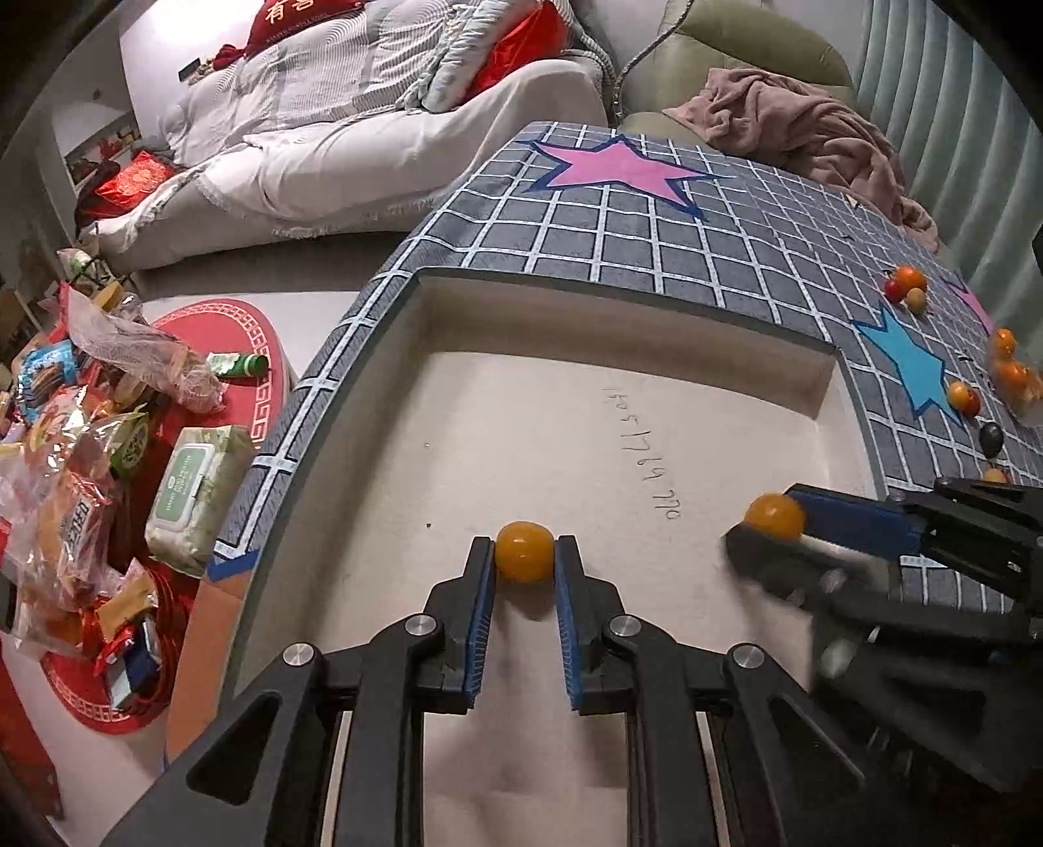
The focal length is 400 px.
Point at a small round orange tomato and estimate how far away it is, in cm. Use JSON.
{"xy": [525, 551], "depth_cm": 11.3}
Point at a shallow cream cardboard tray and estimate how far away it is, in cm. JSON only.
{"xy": [455, 417], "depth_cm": 16.3}
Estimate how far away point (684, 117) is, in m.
0.612
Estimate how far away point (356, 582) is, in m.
0.126
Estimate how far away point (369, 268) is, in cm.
106.8
